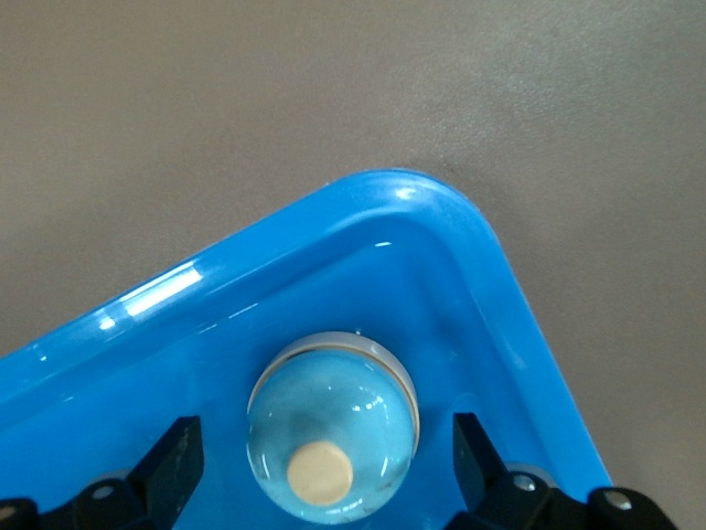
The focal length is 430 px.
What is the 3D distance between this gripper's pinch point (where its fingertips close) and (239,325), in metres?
0.051

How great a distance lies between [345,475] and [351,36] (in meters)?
0.150

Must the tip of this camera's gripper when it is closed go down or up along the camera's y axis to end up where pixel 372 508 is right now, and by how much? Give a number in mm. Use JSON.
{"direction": "down", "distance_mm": 20}

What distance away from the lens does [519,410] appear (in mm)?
142

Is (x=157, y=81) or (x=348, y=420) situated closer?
(x=348, y=420)

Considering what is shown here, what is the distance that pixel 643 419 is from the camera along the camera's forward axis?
166 mm

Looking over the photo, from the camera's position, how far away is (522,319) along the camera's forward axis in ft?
0.432

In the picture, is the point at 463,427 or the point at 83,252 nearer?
the point at 463,427

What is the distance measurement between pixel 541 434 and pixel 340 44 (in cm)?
15.2

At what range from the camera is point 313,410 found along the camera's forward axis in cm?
13.3

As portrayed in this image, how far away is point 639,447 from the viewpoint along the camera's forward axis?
16.7cm

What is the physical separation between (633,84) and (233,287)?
15.7 cm

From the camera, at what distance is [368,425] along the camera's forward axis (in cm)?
13.3

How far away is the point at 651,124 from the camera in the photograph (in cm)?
15.3

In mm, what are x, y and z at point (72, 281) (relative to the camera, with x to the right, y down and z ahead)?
(-116, 6, 174)

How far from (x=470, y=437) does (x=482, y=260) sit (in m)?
0.054

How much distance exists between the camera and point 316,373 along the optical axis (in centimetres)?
13.8

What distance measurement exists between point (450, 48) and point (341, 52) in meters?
0.040

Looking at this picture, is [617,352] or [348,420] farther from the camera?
[617,352]

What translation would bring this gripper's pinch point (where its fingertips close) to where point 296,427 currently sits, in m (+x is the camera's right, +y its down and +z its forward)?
(-0.008, -0.009, -0.030)

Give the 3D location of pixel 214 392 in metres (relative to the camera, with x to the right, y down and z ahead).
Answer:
(-0.057, 0.051, 0.172)

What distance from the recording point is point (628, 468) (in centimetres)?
16.9

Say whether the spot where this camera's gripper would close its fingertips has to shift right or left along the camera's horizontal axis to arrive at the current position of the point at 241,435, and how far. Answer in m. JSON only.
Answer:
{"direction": "left", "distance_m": 0.036}

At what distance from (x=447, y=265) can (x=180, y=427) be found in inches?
4.01

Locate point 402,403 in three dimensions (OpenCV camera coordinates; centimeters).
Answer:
(1.5, 4.5, 14.2)
